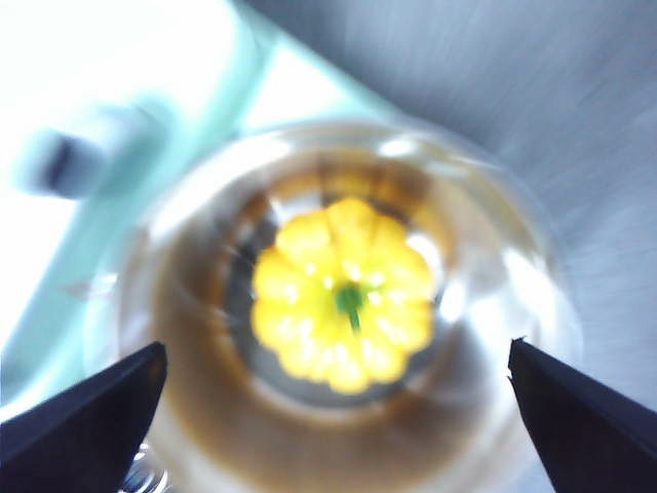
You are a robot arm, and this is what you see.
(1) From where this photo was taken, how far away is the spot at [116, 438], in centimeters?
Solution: Around 10.0 cm.
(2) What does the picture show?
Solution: A yellow, ribbed, pumpkin-like object with a green stem sits in a shiny metal bowl, with dark gripper fingers at the lower edges and a blurry background.
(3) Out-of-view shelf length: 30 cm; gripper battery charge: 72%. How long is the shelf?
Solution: The shelf is 30 cm long.
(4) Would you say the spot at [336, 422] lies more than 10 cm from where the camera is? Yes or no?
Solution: Yes.
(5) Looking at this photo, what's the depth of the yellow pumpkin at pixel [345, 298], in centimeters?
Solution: Around 18.9 cm.
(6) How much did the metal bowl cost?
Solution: Can't tell from the photo.
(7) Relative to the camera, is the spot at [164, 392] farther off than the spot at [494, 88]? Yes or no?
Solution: No.
